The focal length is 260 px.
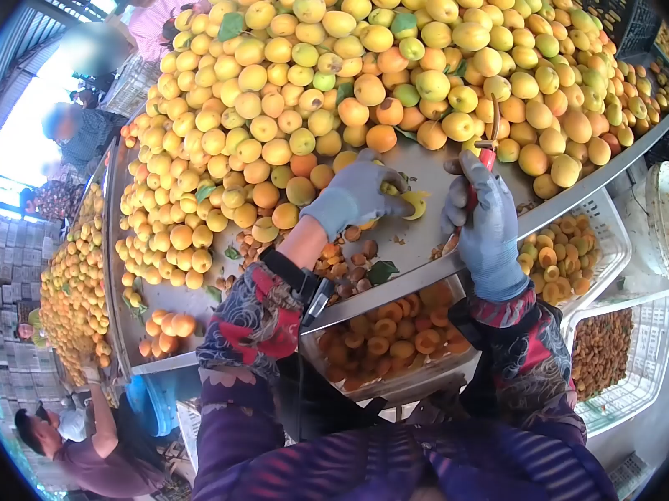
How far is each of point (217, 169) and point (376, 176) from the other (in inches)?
12.69

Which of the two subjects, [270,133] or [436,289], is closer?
[270,133]

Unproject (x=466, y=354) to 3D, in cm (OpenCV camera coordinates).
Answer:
(26.4, 21.3, 43.9)

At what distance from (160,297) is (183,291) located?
11.6 centimetres

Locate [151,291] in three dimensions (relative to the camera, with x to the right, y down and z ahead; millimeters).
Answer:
(-514, 120, 583)

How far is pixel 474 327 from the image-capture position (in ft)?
0.86

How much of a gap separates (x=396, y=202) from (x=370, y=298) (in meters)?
0.13

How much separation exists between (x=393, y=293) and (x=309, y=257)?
11.5 cm

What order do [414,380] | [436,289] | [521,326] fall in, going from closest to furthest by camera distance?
[521,326], [414,380], [436,289]

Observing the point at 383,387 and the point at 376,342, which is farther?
the point at 376,342

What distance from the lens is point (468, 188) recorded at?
22.7 centimetres

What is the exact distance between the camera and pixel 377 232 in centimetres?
39.5

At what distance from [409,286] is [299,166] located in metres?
0.26

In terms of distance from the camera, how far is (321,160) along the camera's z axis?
1.388 feet

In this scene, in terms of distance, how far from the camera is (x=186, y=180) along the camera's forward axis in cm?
44.4

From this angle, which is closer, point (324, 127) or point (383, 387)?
point (324, 127)

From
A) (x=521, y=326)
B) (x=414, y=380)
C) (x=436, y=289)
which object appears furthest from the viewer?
(x=436, y=289)

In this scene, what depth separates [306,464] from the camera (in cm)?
16.6

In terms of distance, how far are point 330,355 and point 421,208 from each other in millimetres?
400

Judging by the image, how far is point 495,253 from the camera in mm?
203

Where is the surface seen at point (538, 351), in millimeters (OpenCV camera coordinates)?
(218, 112, 195)

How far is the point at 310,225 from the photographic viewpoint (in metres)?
0.28

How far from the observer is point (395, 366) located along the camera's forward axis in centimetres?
50.6
